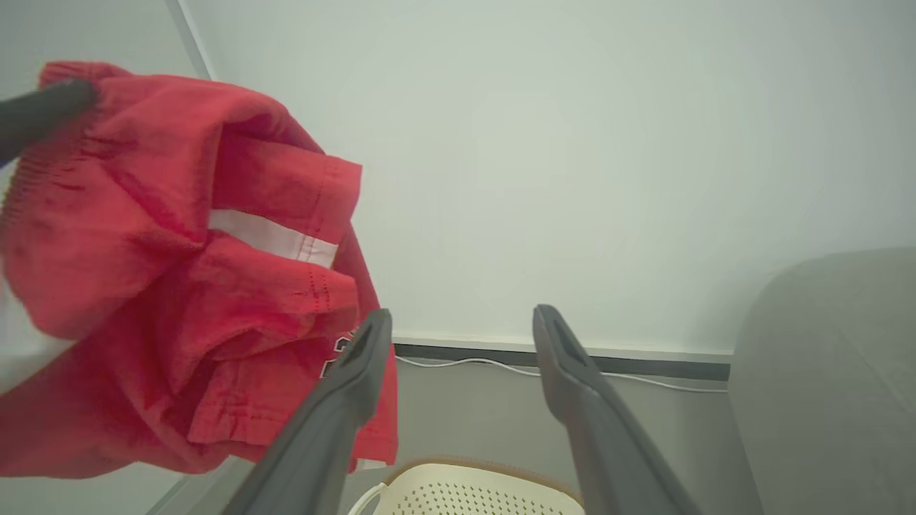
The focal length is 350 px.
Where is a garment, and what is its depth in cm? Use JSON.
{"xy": [186, 267], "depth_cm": 13.9}
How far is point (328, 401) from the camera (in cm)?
7.5
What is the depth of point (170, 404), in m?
0.154
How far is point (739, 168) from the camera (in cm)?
49.5
